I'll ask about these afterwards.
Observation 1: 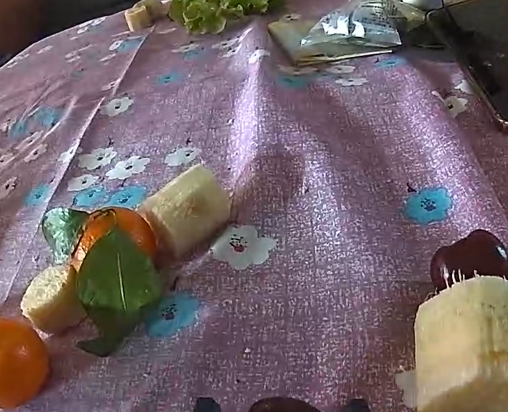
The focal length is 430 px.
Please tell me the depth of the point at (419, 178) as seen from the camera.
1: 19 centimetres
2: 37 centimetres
1
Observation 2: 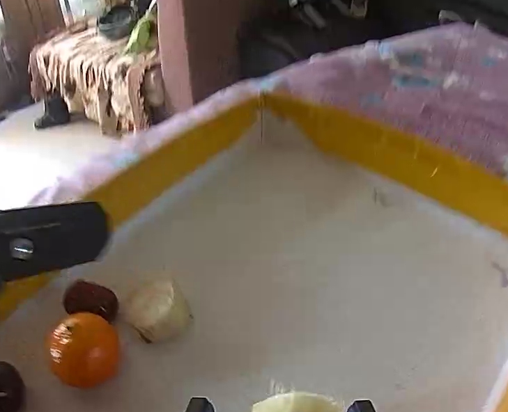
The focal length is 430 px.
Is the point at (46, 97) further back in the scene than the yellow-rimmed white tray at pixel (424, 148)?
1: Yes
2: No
1
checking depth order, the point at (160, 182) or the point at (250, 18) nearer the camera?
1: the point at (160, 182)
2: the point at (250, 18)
1
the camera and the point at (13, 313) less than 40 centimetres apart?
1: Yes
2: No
1
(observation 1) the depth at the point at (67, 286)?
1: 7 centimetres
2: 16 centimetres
2
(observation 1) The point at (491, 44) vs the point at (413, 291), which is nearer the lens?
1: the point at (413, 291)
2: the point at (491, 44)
1
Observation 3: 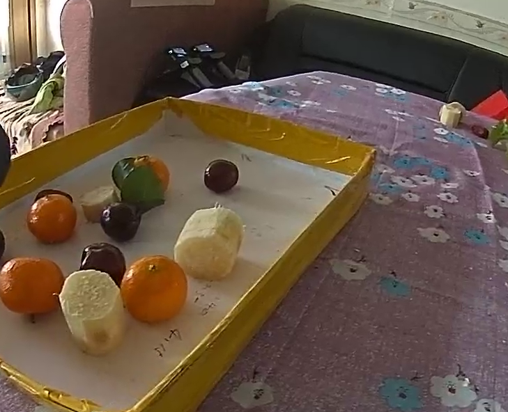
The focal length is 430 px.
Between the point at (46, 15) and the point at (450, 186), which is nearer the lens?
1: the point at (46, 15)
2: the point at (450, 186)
2
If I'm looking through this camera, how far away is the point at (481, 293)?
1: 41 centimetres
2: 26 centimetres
2
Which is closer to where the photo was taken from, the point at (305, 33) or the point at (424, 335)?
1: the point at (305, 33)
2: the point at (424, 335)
2
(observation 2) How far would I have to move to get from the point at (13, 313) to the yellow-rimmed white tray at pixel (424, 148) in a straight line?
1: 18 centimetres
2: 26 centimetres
2
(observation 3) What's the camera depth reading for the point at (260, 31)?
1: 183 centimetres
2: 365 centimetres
1
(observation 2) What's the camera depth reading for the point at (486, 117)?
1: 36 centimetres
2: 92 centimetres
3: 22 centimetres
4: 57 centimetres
1
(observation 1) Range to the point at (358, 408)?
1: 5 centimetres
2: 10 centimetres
2
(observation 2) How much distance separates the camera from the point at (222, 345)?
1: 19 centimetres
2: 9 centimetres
1
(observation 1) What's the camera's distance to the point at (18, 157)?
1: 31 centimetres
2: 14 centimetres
1
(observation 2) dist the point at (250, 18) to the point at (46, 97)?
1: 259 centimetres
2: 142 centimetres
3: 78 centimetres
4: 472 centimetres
2
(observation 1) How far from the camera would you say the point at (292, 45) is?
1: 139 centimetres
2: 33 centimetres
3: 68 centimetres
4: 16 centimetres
2
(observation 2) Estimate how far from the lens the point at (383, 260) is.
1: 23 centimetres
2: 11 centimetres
1
